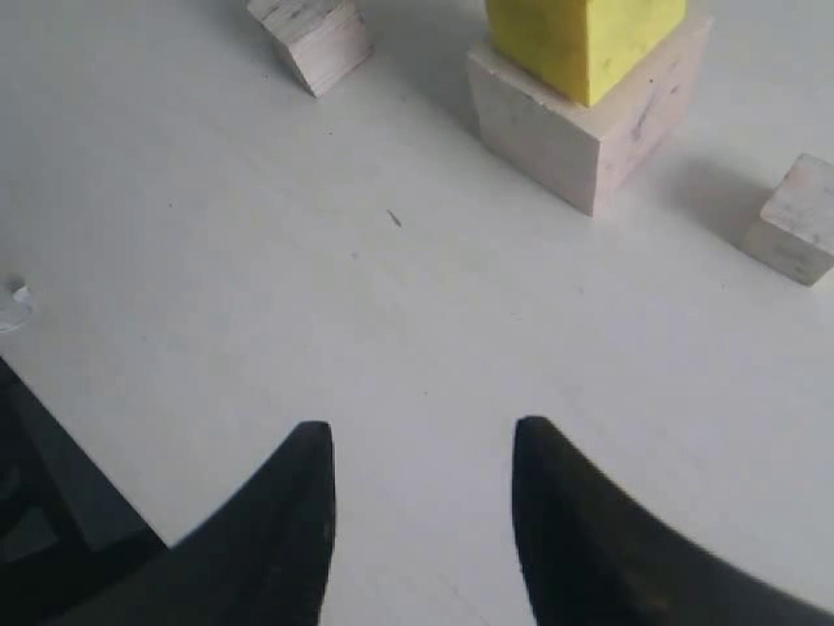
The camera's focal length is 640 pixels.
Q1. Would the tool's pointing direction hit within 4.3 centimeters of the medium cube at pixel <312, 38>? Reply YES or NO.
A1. NO

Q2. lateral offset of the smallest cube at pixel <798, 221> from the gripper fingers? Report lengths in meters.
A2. right: 0.17 meters

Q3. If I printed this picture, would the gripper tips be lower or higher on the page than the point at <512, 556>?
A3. higher

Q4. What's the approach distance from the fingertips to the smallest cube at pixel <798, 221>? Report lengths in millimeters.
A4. 179 millimeters

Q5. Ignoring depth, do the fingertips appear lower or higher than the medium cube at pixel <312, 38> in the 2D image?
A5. lower

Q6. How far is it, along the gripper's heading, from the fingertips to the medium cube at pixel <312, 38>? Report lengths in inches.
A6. 12 inches

